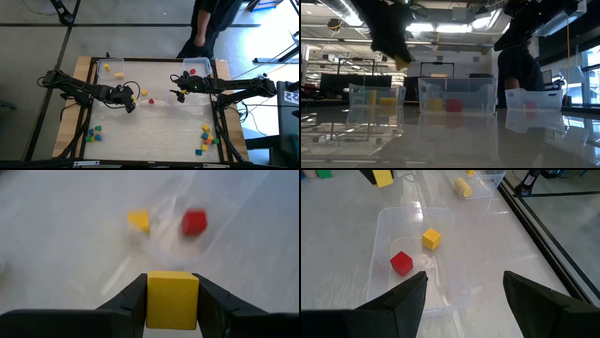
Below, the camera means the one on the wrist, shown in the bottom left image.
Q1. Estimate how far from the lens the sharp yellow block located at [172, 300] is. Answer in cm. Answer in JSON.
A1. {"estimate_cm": 8.2}

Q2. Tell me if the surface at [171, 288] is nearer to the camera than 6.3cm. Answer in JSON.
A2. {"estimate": false}

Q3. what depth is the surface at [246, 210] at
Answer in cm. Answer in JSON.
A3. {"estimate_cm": 27.4}

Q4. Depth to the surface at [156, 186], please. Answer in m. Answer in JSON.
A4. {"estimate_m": 0.282}

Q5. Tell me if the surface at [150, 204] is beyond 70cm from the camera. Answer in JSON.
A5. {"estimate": false}

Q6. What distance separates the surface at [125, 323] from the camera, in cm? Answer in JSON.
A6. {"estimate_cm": 5.4}

